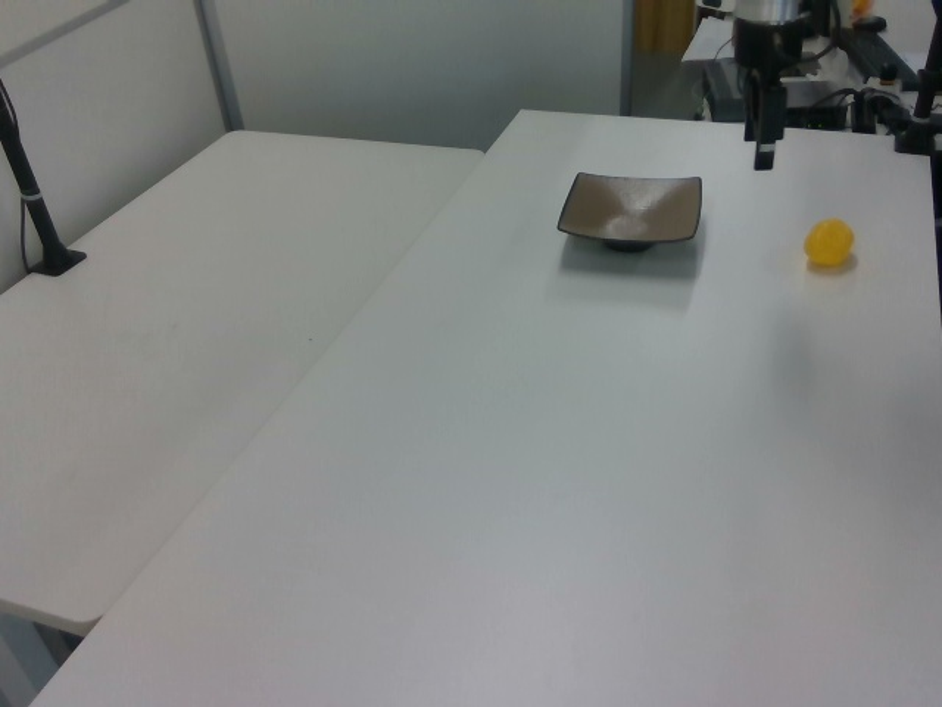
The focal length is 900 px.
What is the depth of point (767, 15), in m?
0.98
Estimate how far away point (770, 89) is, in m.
1.01
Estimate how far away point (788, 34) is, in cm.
99.2
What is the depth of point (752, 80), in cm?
106.8
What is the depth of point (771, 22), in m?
0.99
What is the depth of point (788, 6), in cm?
96.9
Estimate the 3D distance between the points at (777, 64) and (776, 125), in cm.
6.9
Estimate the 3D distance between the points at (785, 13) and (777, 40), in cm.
3.1
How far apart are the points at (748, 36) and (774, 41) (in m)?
0.03
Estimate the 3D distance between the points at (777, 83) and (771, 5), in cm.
8.9
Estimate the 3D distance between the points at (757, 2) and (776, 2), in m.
0.02
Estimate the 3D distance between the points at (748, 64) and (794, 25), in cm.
6.2
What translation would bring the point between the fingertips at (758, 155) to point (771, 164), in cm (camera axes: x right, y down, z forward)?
0.1, 2.1, -4.6
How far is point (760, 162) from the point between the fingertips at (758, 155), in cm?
5.9
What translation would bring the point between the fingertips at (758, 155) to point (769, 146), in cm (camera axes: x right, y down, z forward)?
-0.9, 0.4, -6.5
